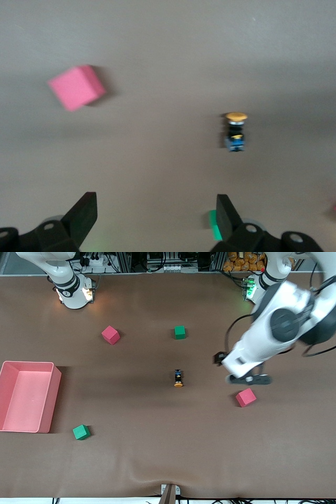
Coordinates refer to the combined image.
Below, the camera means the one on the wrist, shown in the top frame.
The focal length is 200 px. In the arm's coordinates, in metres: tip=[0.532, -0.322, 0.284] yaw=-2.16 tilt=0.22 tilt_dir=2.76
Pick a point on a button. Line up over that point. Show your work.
Button: at (236, 132)
Going straight down, the gripper lands at: (157, 117)
Offset right in the picture ≈ 0.162 m
Offset up in the picture ≈ -0.030 m
Picture right, in the arm's axes = (cos(yaw), sin(yaw)) = (cos(-2.16), sin(-2.16)) = (-0.556, -0.831)
Picture up, in the arm's axes = (-sin(yaw), cos(yaw)) = (0.831, -0.556)
Move = offset right * picture right + offset up * picture up = 0.162 * (-0.556, -0.831) + (-0.030) * (0.831, -0.556) = (-0.115, -0.118) m
Goal = tip + move = (0.532, -0.322) + (-0.115, -0.118) = (0.417, -0.440) m
Distance to move = sqrt((-0.115)^2 + (-0.118)^2) = 0.165 m
Already lined up (within 0.02 m)? 0.165 >= 0.02, so no
